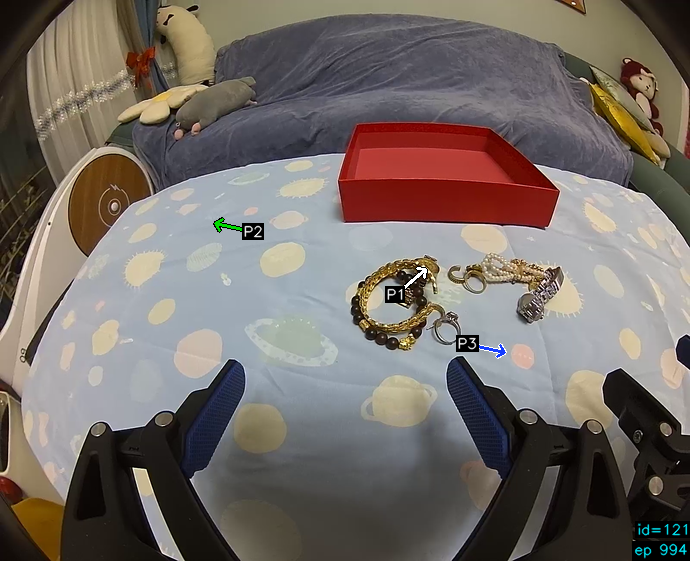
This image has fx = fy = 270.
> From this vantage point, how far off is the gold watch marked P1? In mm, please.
202
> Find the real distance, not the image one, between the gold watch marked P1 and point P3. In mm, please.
88
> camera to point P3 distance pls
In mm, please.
158
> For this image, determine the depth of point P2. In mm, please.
311
